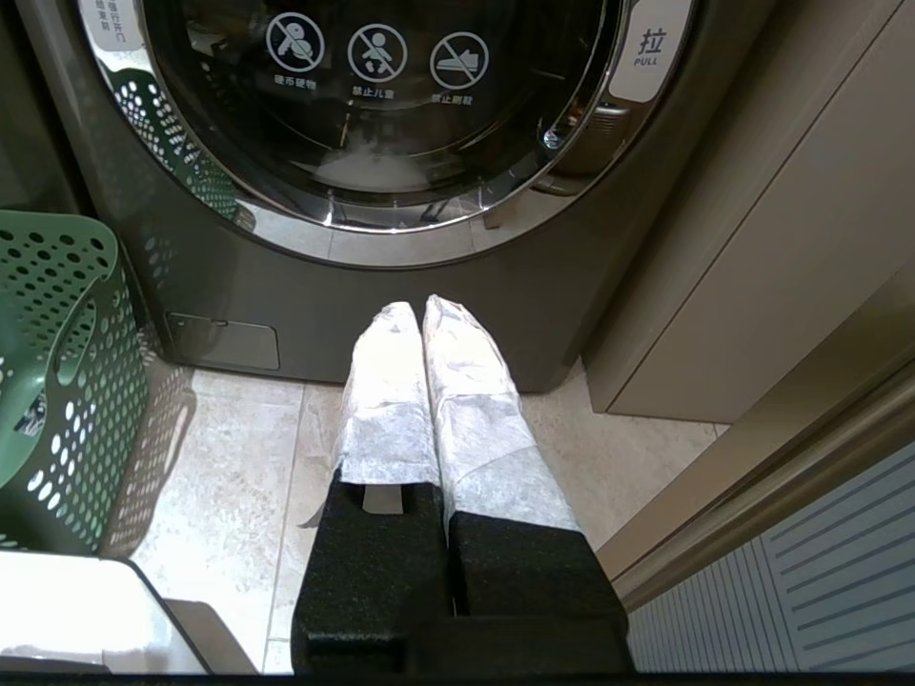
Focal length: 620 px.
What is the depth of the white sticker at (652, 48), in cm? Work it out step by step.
Physical size ≈ 4.6 cm
Endpoints: (625, 40), (675, 55)
Size in pixels = √((675 − 625)² + (55 − 40)²) = 52 px
Depth = focal length × physical size / size in pixels = 620 × 4.6 / 52 = 54.8 cm
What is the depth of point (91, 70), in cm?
59.1
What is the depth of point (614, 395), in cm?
95.1
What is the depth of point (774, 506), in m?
0.324
